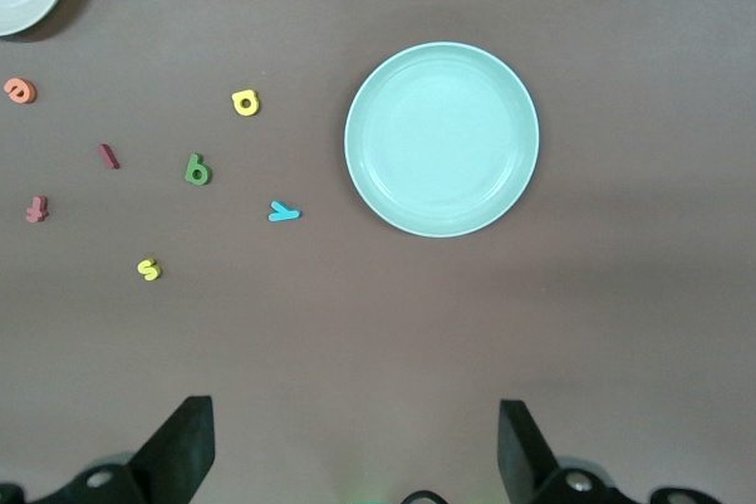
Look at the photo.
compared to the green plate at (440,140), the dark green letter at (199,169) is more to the left in this shot.
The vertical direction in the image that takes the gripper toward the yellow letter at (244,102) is up.
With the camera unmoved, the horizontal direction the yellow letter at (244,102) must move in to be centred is right.
